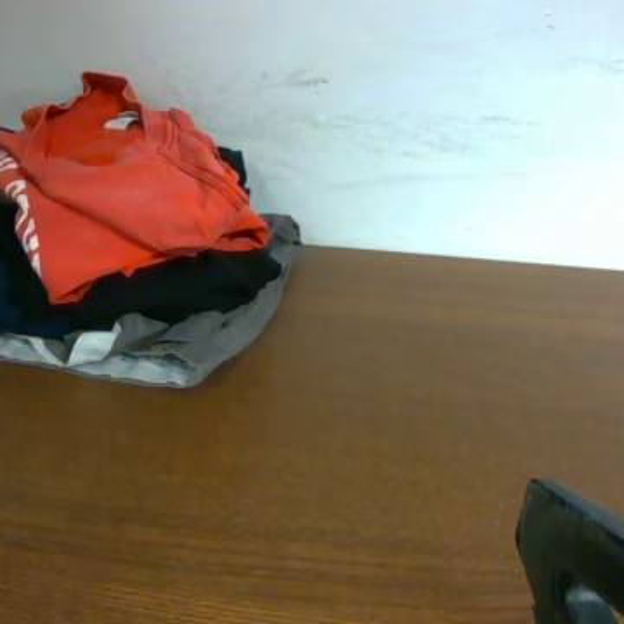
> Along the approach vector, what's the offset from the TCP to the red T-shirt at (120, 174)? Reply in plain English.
33.3 cm in the pointing direction.
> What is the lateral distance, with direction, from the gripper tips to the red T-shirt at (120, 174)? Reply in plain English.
I'd say 9.4 cm left.
